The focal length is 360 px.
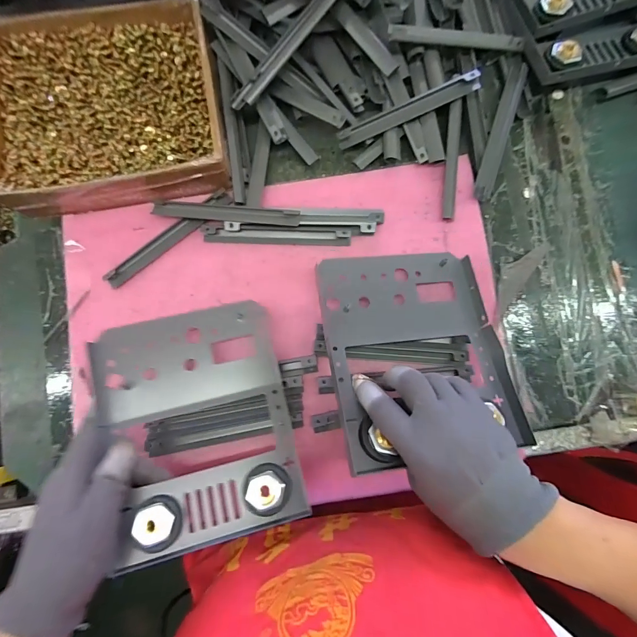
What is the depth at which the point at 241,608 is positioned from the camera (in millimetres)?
234

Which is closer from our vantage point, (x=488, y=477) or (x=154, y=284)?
(x=488, y=477)

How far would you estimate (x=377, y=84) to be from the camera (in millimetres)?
362

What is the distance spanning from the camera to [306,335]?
0.350m

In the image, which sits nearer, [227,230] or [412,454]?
[412,454]

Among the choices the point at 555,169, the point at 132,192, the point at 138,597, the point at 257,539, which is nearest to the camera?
the point at 257,539

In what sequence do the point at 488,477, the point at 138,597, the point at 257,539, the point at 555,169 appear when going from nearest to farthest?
the point at 488,477 < the point at 257,539 < the point at 555,169 < the point at 138,597

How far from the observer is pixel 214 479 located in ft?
0.965

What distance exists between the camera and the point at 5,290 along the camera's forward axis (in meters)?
0.361

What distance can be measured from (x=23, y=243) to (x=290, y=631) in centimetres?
41.9

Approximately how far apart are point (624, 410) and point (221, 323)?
40.3 cm

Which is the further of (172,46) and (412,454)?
(172,46)

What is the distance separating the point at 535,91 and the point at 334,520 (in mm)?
472

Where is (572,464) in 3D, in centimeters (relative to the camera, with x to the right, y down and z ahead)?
(62.1, 35.8, 86.9)

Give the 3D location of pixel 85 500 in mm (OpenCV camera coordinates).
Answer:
(-165, 129, 252)

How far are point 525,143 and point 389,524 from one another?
0.397 metres

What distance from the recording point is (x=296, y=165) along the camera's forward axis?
375 mm

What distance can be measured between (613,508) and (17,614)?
1013 mm

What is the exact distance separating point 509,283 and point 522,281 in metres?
0.013

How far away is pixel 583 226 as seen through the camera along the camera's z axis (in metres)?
0.372

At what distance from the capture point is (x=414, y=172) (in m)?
0.366

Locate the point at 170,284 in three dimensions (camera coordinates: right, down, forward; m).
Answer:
(-0.148, -0.034, 0.356)

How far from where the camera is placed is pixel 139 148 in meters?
0.350
